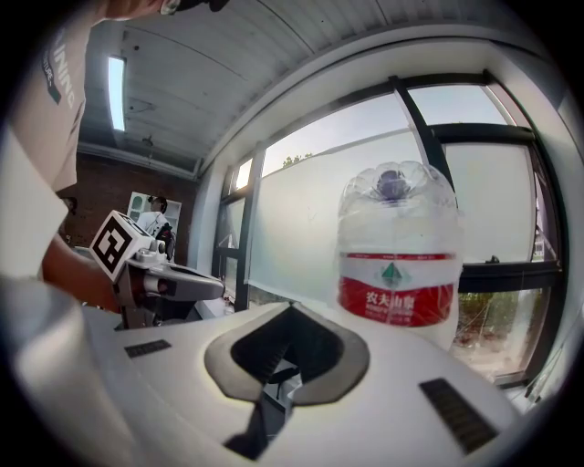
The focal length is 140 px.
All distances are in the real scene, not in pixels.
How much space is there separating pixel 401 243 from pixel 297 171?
1.25 meters

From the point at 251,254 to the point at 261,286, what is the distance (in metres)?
0.40

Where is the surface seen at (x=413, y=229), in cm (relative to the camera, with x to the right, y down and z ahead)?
(15.3, -0.7, 14.4)

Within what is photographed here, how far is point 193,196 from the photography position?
2.69 m

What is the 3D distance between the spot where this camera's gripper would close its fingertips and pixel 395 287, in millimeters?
146

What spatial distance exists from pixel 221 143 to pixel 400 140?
2293 millimetres

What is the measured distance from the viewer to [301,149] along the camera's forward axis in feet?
4.18

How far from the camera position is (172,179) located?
89.22 inches

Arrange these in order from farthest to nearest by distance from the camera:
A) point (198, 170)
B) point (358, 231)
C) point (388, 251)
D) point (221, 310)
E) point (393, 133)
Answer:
1. point (198, 170)
2. point (221, 310)
3. point (393, 133)
4. point (358, 231)
5. point (388, 251)

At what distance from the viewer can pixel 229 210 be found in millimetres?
2118

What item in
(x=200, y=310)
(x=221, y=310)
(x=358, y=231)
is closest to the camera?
(x=358, y=231)

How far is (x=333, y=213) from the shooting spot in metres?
0.96

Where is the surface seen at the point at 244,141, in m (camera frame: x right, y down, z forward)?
(-0.704, -1.312, 1.667)

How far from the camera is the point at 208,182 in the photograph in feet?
6.75

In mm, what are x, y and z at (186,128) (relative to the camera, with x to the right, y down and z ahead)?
(-1699, -1690, 1520)

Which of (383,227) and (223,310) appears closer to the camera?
(383,227)

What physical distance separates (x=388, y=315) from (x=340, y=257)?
0.418 feet

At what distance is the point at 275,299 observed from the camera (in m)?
1.21

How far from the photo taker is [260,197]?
1.57 metres

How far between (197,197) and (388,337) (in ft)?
11.01

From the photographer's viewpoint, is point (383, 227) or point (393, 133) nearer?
point (383, 227)

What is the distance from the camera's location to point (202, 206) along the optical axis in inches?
81.57

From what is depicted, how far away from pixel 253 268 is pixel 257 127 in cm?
170.2

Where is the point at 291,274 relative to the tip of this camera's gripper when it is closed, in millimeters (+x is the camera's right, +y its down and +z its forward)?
(-14, 278, 1023)

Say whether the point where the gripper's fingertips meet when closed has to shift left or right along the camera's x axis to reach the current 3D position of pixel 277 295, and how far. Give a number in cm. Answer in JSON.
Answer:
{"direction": "left", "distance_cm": 13.9}

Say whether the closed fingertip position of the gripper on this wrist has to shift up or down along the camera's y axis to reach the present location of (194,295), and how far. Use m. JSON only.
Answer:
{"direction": "down", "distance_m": 0.030}
